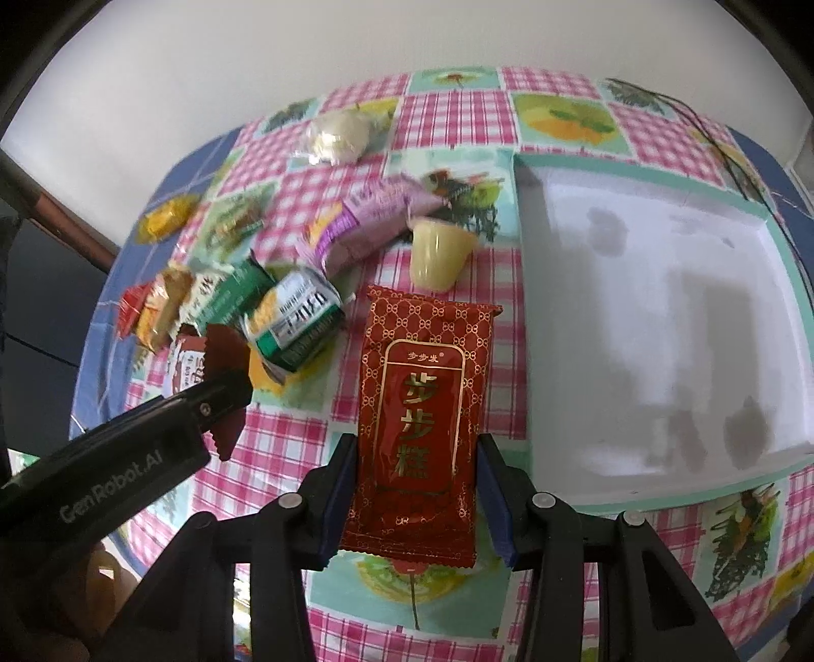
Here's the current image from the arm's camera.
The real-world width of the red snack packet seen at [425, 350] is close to 4.5 centimeters.
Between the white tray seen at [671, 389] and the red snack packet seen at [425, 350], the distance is 15.7 centimeters.
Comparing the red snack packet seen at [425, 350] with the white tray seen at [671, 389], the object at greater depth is the white tray.
